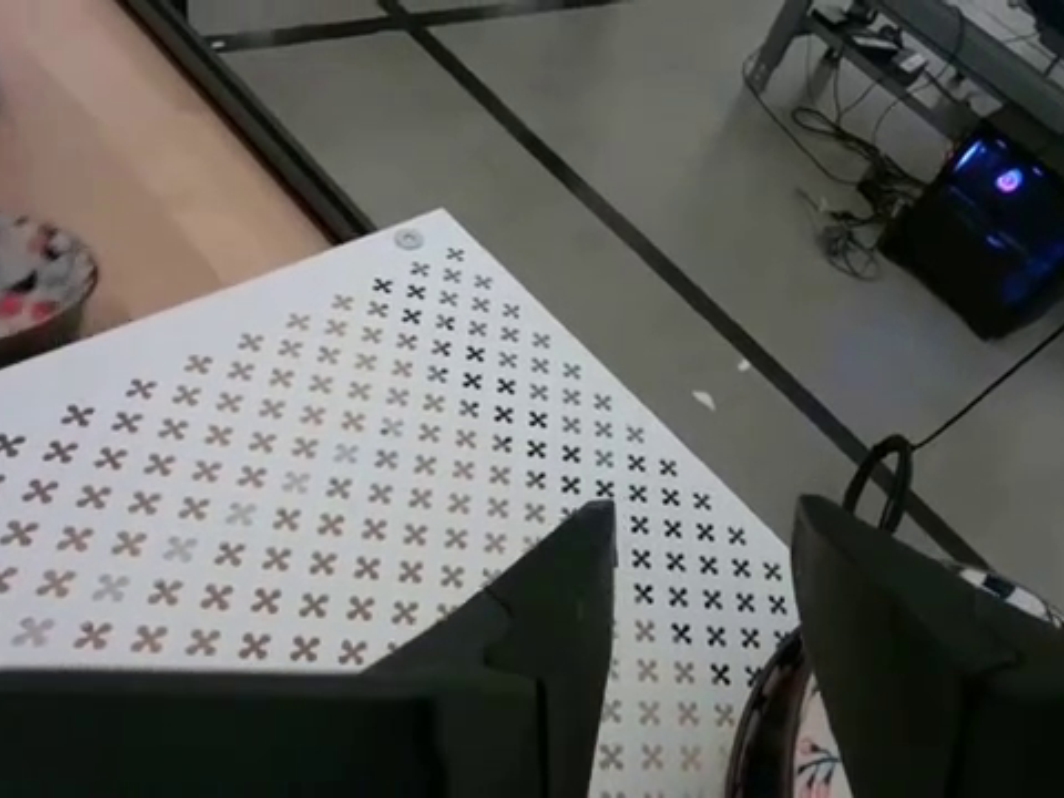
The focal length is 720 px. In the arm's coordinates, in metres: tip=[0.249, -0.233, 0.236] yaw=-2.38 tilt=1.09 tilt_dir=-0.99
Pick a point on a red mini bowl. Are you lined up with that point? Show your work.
Red mini bowl: pixel (7, 273)
Where the gripper would land if lowered vertically: (545, 719)
Gap right in the image ≈ -0.226 m
Gap up in the image ≈ 0.177 m
Image right, in the arm's axes = (cos(yaw), sin(yaw)) = (cos(-2.38), sin(-2.38)) = (-0.724, -0.690)
Image up, in the arm's axes = (-sin(yaw), cos(yaw)) = (0.690, -0.724)
Move = gap right × image right + gap up × image up = -0.226 × (-0.724, -0.690) + 0.177 × (0.690, -0.724) = (0.286, 0.028) m
Target = tip + move = (0.249, -0.233) + (0.286, 0.028) = (0.535, -0.205) m
Distance to move = √(0.286² + 0.028²) = 0.287 m
Lined up (within 0.02 m)? 0.287 ≥ 0.02, so no
